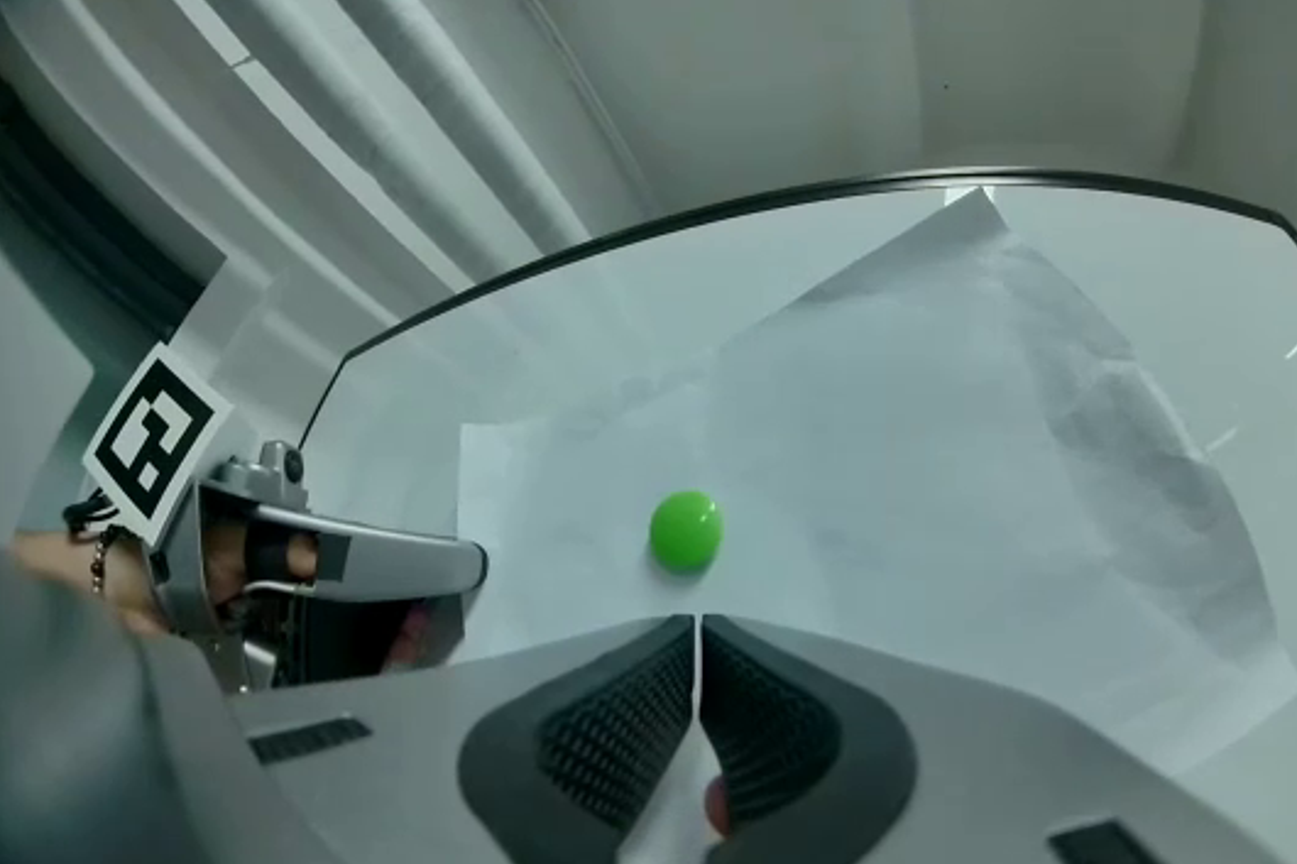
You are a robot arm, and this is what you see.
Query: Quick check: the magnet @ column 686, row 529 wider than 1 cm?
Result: yes
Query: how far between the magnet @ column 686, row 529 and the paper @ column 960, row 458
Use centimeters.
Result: 10.4 cm
